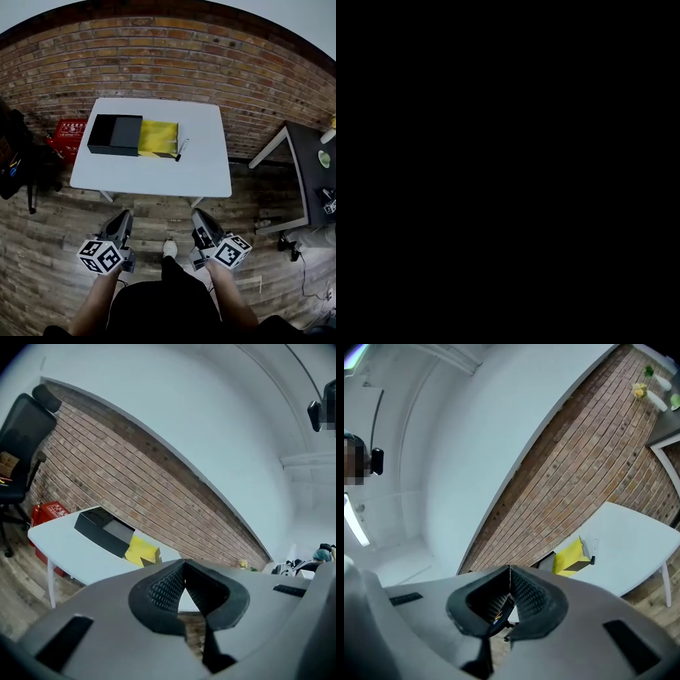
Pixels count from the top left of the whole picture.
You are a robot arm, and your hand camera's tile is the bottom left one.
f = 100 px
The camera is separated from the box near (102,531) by 38 centimeters.
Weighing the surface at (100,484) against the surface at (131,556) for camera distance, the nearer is the surface at (131,556).
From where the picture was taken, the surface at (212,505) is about 92 centimeters away.
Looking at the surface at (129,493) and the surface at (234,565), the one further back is the surface at (234,565).
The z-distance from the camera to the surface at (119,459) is 69 centimeters.
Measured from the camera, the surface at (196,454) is 66 centimeters away.
